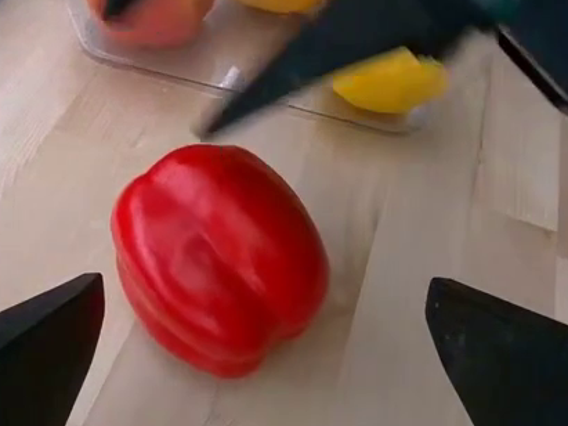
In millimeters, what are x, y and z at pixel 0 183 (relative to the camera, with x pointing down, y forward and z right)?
(-16, 219, -150)

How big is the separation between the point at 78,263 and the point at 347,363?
13.5 centimetres

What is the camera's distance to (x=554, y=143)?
11.41 inches

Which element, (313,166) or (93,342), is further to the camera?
(313,166)

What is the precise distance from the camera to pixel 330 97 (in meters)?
0.278

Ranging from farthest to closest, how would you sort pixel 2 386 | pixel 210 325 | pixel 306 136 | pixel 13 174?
pixel 306 136 > pixel 13 174 > pixel 210 325 > pixel 2 386

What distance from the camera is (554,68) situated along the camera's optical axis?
0.093 metres

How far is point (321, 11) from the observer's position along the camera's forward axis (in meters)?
0.117

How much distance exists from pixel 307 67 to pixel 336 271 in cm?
12.5

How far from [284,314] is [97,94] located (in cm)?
18.6

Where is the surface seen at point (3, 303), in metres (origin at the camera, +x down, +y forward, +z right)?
(0.042, 0.191, -0.130)

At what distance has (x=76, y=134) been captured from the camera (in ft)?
0.792

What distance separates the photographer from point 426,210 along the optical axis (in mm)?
252

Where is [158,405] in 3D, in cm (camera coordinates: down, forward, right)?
(8.1, 18.2, -5.3)

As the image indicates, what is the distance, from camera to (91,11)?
0.250 metres

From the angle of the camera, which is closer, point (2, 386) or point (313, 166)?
point (2, 386)

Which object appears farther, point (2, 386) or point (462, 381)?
point (462, 381)

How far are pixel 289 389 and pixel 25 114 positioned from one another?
20.8cm

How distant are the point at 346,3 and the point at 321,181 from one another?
14.3cm

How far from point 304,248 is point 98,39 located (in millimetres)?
201

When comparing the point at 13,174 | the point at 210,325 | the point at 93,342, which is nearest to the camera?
the point at 93,342

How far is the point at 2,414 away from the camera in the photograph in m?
0.064

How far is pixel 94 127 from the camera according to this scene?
0.245 meters
